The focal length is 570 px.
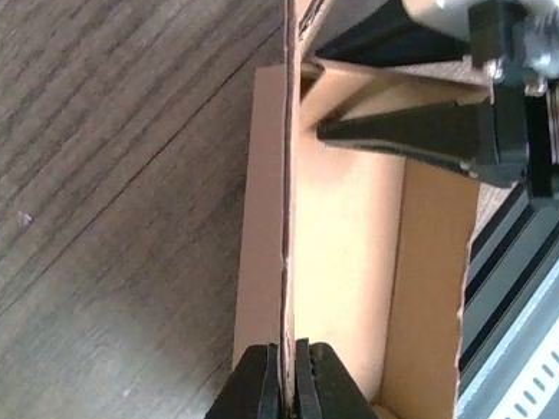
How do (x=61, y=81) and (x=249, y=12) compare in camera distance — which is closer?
(x=61, y=81)

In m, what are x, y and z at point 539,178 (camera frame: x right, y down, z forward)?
(0.083, -0.010, 0.177)

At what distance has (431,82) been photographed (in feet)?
0.70

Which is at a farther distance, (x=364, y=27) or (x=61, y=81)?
(x=61, y=81)

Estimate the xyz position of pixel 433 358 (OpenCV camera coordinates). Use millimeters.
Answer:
(73, 70, 270)

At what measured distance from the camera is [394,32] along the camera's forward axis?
20.5 cm

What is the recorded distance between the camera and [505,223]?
34.9 centimetres

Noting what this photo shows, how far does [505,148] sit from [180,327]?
175 millimetres

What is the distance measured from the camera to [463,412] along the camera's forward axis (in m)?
0.36

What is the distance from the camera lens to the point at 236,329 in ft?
0.92

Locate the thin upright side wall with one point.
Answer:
(288, 251)

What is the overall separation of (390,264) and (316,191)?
0.06 meters

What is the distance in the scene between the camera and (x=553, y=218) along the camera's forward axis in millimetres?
364

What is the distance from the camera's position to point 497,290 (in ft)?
1.17

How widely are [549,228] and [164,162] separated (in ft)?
0.83

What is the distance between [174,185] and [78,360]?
0.09m

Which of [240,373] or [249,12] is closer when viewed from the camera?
[240,373]

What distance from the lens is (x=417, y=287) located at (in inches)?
10.91
